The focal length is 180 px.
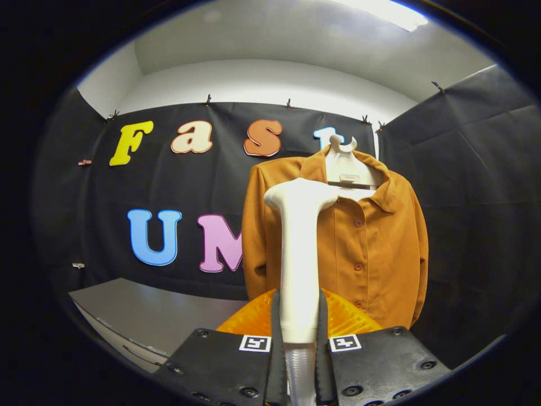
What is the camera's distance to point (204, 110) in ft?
3.147

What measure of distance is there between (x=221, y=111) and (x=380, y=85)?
1.756m

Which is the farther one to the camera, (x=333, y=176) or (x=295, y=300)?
(x=333, y=176)

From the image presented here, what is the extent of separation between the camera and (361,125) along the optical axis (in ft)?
3.726

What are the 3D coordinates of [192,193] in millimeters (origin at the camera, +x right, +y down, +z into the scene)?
(-389, -55, 860)

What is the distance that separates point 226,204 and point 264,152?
1.242 feet

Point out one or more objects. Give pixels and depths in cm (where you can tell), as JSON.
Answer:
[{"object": "pale hanger", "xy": [345, 163]}, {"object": "grey ribbed hose", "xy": [299, 371]}, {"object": "shirt", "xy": [371, 242], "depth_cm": 32.8}, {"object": "small square marker", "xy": [255, 343], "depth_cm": 5.8}]

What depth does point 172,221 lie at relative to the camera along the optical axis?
0.809m

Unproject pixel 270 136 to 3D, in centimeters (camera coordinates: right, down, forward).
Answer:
(-1.3, -43.6, 99.5)

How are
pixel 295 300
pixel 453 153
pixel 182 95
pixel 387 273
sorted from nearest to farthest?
1. pixel 295 300
2. pixel 387 273
3. pixel 453 153
4. pixel 182 95

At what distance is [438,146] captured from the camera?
592 millimetres

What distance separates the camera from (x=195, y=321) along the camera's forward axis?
0.306 meters

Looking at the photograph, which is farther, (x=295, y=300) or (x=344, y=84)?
(x=344, y=84)

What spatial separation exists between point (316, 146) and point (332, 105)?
19.94 inches

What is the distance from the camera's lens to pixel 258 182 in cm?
37.7

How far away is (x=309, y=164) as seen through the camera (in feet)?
1.207

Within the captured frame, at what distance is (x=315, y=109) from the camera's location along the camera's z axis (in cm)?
110.7

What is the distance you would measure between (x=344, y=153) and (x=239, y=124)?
0.793 meters
